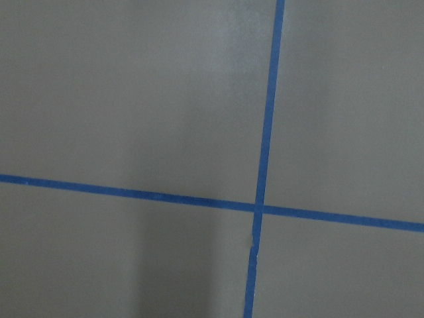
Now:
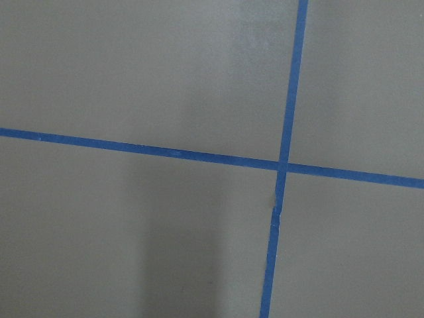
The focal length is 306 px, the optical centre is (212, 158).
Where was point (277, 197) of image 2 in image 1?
[254, 238]
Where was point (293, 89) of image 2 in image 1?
[267, 135]
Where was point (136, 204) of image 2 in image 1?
[120, 246]
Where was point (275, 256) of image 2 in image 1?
[253, 294]
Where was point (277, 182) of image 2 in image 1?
[253, 223]
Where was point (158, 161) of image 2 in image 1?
[140, 204]
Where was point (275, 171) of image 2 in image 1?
[252, 213]
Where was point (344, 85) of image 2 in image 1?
[314, 131]
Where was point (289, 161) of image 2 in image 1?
[264, 203]
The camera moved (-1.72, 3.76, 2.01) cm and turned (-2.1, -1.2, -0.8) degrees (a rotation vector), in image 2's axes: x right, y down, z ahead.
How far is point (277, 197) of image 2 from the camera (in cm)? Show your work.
In image 1: (254, 238)
Lens distortion: small
With the camera's turn undone = (254, 238) rotated by (2.1, 1.2, 0.8) degrees = (259, 227)
Shift in y = 227 - 197 = 30 px
Pixels from centre = 227 - 158 = 69 px
Depth = (focal length * move down - pixels from centre * move ahead) / shift = (306 * 3.76 - 69 * 2.01) / 30 = (1150.56 - 138.69) / 30 = 1011.87 / 30 = 33.7 cm
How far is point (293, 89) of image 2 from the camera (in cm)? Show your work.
In image 1: (267, 135)
Lens distortion: small
With the camera's turn undone = (267, 135) rotated by (2.1, 1.2, 0.8) degrees = (274, 124)
Shift in y = 124 - 89 = 35 px
Pixels from centre = 124 - 158 = -34 px
Depth = (focal length * move down - pixels from centre * move ahead) / shift = (306 * 3.76 - (-34) * 2.01) / 35 = (1150.56 - (-68.34)) / 35 = 1218.9 / 35 = 34.8 cm
